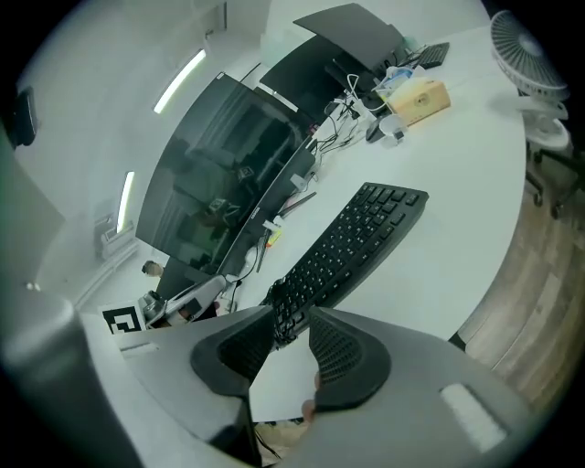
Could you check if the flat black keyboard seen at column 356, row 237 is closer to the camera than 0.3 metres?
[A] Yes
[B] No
[A] Yes
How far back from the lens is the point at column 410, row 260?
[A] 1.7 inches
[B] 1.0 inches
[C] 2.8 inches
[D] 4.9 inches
[D] 4.9 inches
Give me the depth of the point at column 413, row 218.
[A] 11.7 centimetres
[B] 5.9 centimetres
[A] 11.7 centimetres
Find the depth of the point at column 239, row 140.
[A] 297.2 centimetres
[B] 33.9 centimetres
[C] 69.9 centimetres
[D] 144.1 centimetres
[B] 33.9 centimetres
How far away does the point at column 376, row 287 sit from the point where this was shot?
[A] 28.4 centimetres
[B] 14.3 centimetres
[B] 14.3 centimetres
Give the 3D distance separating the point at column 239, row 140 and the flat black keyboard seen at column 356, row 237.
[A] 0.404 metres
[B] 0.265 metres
[A] 0.404 metres
